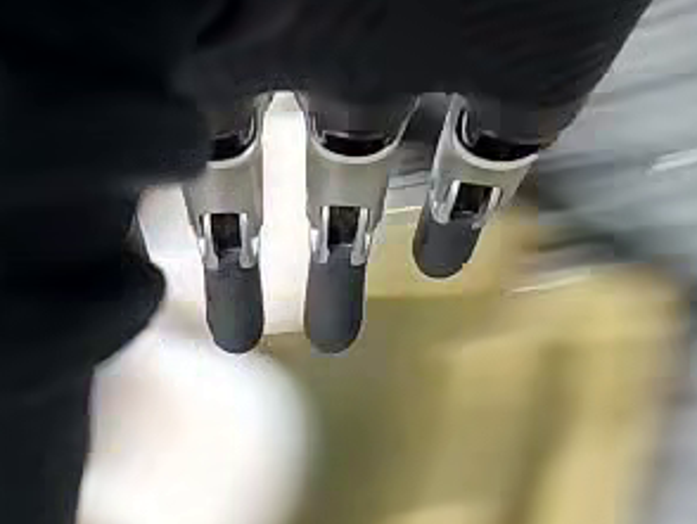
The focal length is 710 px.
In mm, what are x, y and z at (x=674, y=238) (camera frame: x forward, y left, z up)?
(648, -278, 18)

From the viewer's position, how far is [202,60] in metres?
0.07

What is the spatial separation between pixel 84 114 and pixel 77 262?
1.1 centimetres

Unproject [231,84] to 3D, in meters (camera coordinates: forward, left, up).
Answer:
(0.076, 0.012, 0.018)

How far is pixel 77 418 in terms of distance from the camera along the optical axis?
0.189ft

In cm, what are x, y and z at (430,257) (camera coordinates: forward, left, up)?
(18.1, -2.0, 0.1)

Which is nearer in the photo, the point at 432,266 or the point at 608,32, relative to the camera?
the point at 608,32

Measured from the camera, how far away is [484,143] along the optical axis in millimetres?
132

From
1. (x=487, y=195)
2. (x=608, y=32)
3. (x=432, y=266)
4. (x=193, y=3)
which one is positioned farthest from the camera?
(x=432, y=266)

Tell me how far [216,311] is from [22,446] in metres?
0.11

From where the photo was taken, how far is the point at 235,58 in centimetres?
7.0

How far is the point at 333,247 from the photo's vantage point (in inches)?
6.13

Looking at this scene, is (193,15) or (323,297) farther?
(323,297)

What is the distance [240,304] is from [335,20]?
0.09 m

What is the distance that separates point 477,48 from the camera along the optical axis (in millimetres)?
81

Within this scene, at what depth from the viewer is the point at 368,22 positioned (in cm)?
7.3

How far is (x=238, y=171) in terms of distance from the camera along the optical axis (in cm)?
13.2

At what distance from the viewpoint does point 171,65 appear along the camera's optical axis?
0.05 m

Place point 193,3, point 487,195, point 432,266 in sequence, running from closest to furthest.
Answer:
1. point 193,3
2. point 487,195
3. point 432,266

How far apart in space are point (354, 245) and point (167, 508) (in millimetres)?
203

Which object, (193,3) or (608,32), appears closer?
(193,3)
